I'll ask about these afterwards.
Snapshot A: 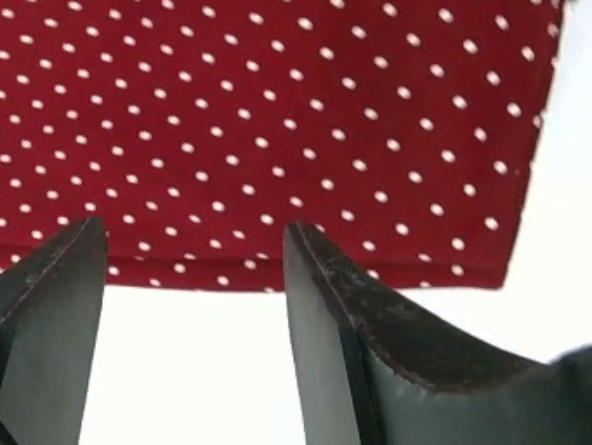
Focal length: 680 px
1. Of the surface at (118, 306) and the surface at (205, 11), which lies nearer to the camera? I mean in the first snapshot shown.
Of the surface at (205, 11) and the surface at (118, 306), the one nearer the lens is the surface at (205, 11).
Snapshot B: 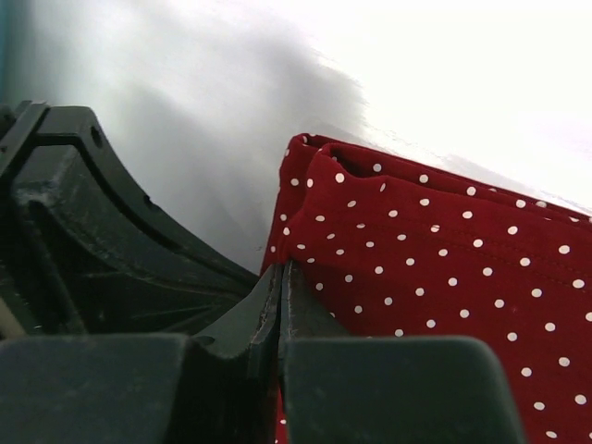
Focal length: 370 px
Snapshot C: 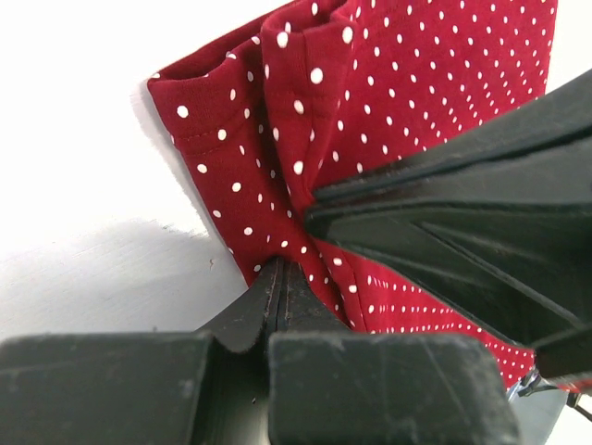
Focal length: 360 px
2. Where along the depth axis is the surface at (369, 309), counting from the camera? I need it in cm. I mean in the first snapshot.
The photo places the surface at (369, 309) at a depth of 9 cm.
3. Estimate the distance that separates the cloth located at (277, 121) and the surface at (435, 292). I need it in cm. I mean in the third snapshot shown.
The vector from the cloth located at (277, 121) to the surface at (435, 292) has a length of 7 cm.
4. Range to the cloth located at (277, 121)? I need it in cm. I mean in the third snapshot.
The cloth located at (277, 121) has a depth from the camera of 11 cm.
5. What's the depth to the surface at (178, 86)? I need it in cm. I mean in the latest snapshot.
The z-distance from the camera to the surface at (178, 86) is 10 cm.
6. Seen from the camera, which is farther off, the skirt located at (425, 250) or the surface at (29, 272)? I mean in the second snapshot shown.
As for the skirt located at (425, 250) and the surface at (29, 272), the farther away is the skirt located at (425, 250).
